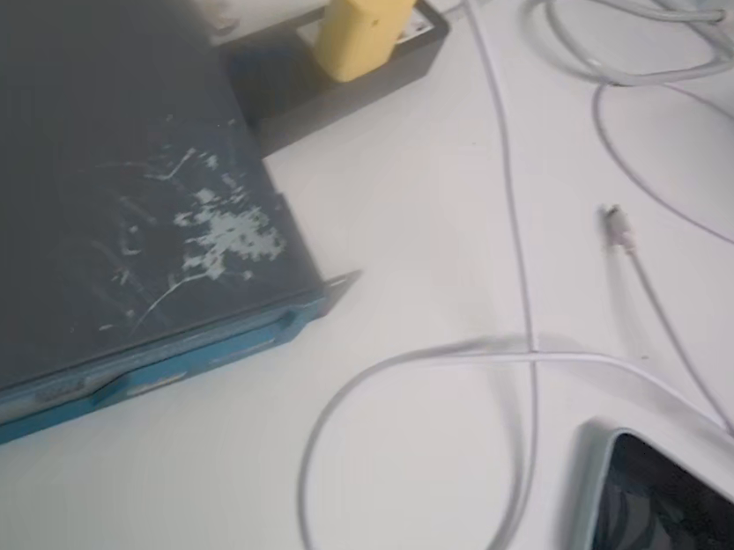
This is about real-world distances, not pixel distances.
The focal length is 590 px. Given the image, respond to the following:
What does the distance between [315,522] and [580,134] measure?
295 mm

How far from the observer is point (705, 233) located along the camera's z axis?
40.5cm

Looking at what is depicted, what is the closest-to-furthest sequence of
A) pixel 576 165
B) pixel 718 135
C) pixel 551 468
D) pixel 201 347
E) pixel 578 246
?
1. pixel 201 347
2. pixel 551 468
3. pixel 578 246
4. pixel 576 165
5. pixel 718 135

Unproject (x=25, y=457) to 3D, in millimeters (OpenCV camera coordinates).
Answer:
(-123, 62, 198)

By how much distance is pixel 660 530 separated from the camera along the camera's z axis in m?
0.28

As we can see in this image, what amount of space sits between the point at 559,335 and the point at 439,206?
86 millimetres

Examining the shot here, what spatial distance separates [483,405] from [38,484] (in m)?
0.19

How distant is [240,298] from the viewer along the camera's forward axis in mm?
210

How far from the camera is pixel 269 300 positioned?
0.706ft

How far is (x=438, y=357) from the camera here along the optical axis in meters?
0.28

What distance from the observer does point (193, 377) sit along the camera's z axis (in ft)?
0.78

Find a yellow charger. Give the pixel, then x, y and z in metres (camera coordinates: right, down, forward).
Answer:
(366, 21), at (-0.002, -0.112, 0.280)

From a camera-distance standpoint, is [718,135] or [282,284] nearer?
[282,284]

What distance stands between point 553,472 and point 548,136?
20.2 cm

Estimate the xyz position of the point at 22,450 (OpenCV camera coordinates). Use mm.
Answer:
(-125, 60, 199)

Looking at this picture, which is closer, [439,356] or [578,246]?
[439,356]

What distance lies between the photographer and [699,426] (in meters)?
0.33

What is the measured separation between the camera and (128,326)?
0.19 m
